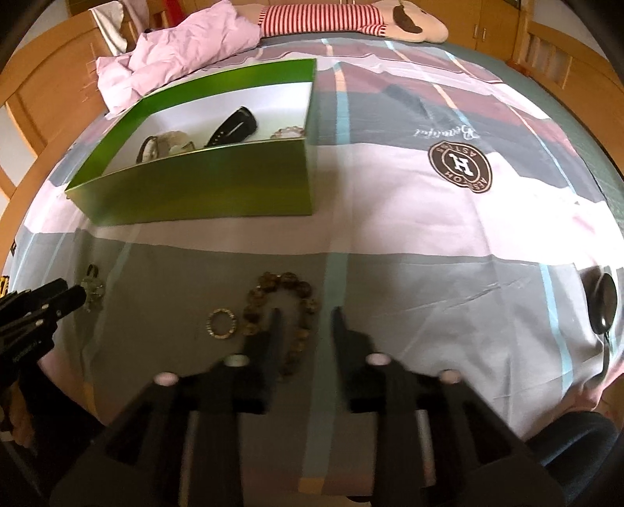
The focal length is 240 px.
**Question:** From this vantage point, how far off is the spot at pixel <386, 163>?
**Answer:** 21.5 centimeters

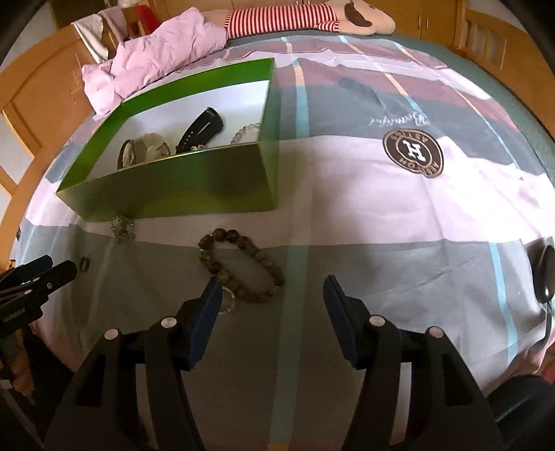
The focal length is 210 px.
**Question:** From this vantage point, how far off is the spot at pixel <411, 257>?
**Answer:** 14.3 centimeters

